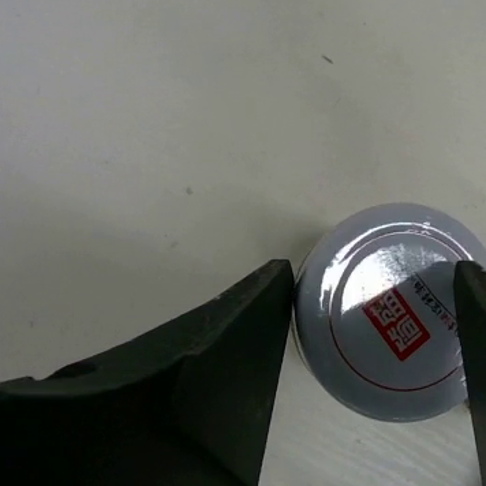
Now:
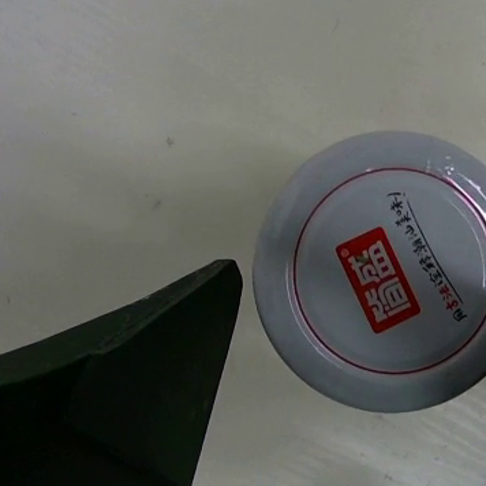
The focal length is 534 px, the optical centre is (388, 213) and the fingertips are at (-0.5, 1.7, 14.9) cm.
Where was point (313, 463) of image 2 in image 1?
[297, 484]
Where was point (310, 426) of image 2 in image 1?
[297, 450]
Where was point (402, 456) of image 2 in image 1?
[377, 478]
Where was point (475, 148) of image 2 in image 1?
[449, 209]
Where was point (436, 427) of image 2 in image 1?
[408, 452]
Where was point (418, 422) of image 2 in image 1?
[393, 447]
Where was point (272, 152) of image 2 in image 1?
[278, 210]
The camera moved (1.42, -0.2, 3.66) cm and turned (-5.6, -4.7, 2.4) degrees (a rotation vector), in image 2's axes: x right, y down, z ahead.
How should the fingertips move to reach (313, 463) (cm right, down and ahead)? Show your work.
Same point in image 1: (297, 484)
Lens distortion: small
Without the rotation = (297, 484) rotated by (5.6, 4.7, -2.4) degrees = (354, 422)
Disparity in x = 354 - 313 = 41 px
Pixels from centre = 354 - 388 = -34 px
Depth = (focal length * move right - pixels from centre * move ahead) / disparity = (534 * 1.42 - (-34) * 3.66) / 41 = (758.28 - (-124.44)) / 41 = 882.72 / 41 = 21.5 cm
Right of the camera = (x - centre x) * depth / focal length = (313 - 388) * 21.5 / 534 = -3.0 cm
Down from the camera = (y - centre y) * depth / focal length = (463 - 213) * 21.5 / 534 = 10.1 cm
From the fingertips = (right, down, depth) - fingertips = (-3.0, 10.1, 21.5) - (-0.5, 1.7, 14.9) = (-2.5, 8.4, 6.6) cm
Between the fingers? no
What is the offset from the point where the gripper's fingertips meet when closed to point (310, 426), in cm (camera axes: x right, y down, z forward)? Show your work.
Same point in image 1: (297, 450)
Lens distortion: small
Without the rotation = (297, 450) rotated by (5.6, 4.7, -2.4) degrees = (353, 391)
Disparity in x = 353 - 310 = 43 px
Pixels from centre = 353 - 388 = -35 px
Depth = (focal length * move right - pixels from centre * move ahead) / disparity = (534 * 1.42 - (-35) * 3.66) / 43 = (758.28 - (-128.1)) / 43 = 886.38 / 43 = 20.6 cm
Right of the camera = (x - centre x) * depth / focal length = (310 - 388) * 20.6 / 534 = -3.0 cm
Down from the camera = (y - centre y) * depth / focal length = (426 - 213) * 20.6 / 534 = 8.2 cm
From the fingertips = (right, down, depth) - fingertips = (-3.0, 8.2, 20.6) - (-0.5, 1.7, 14.9) = (-2.5, 6.5, 5.7) cm
Between the fingers? no
